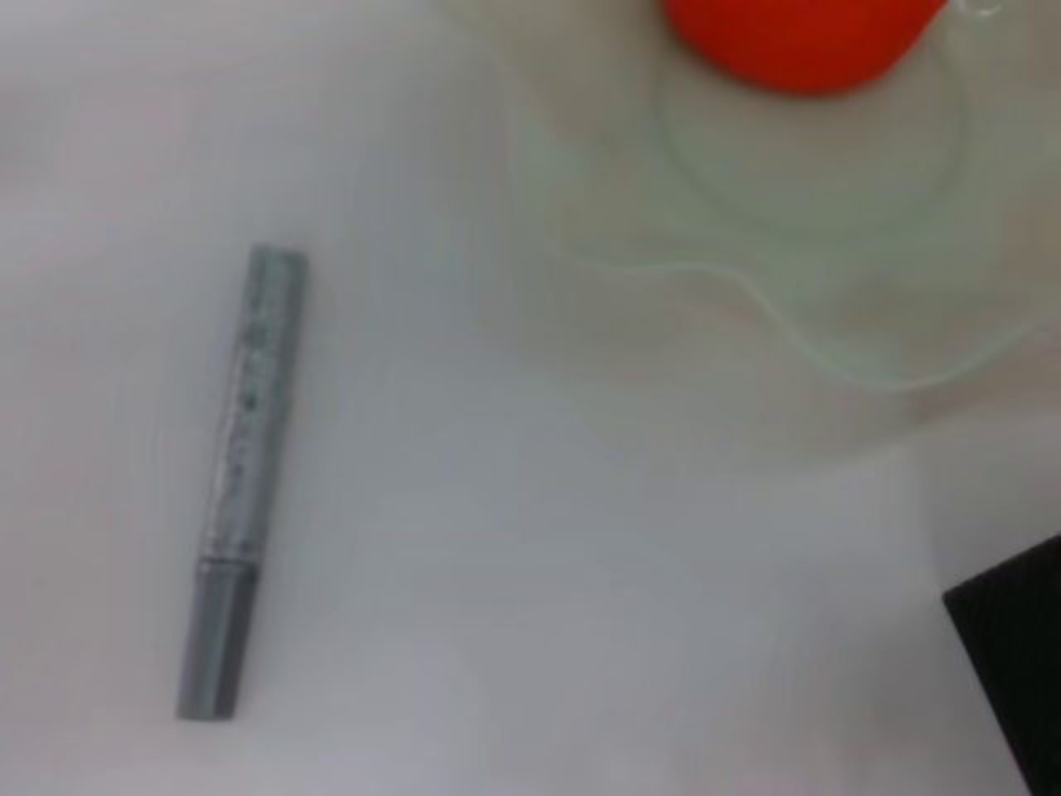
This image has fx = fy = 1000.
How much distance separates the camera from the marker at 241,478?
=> Approximately 0.223 m
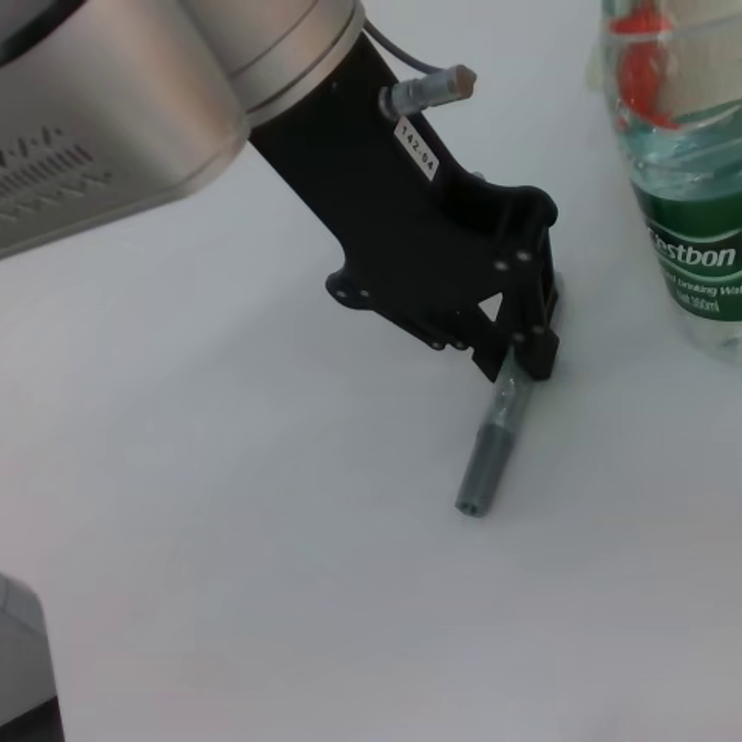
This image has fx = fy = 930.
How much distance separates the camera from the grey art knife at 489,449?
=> Approximately 0.326 m
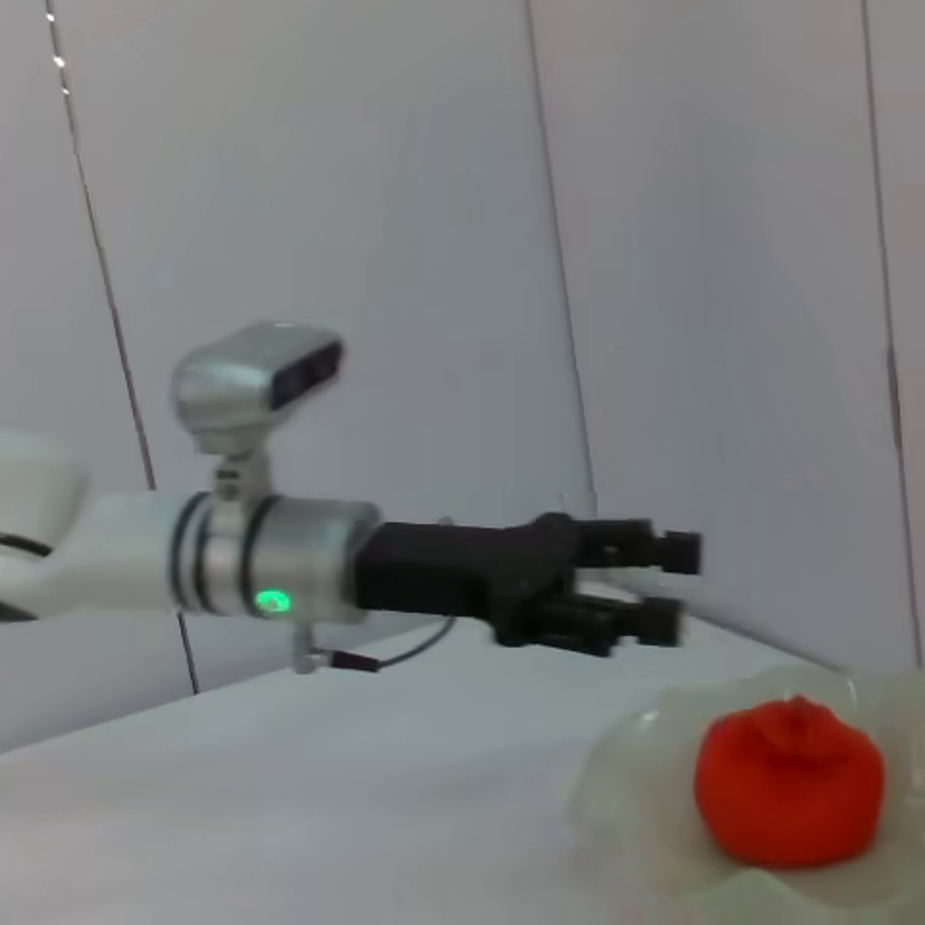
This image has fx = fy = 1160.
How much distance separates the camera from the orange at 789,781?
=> Approximately 0.510 m
